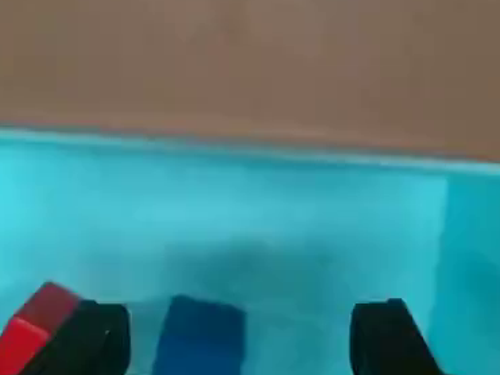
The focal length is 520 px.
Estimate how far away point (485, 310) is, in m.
0.276
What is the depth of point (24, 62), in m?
0.306
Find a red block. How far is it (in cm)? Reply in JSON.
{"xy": [27, 335], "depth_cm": 27.7}
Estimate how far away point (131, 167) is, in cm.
31.8
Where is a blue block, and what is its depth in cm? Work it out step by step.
Location: (196, 356)
Edge pixels: (157, 351), (240, 367)
Apparent span = √((240 − 157)² + (367 − 351)²) = 85 px
Actual span ≈ 4.7 cm
Depth = focal length × actual span / apparent span = 520 × 4.7 / 85 = 28.8 cm
